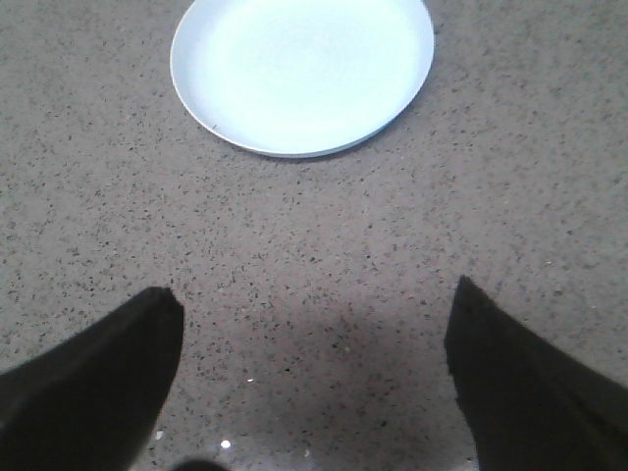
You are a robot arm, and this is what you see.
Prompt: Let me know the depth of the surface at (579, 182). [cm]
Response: 29.0cm

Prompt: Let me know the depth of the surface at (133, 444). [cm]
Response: 9.0cm

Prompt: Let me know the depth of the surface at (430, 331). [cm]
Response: 26.2cm

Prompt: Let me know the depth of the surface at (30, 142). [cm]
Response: 34.3cm

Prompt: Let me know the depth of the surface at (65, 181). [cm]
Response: 32.7cm

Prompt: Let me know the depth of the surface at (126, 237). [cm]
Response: 30.4cm

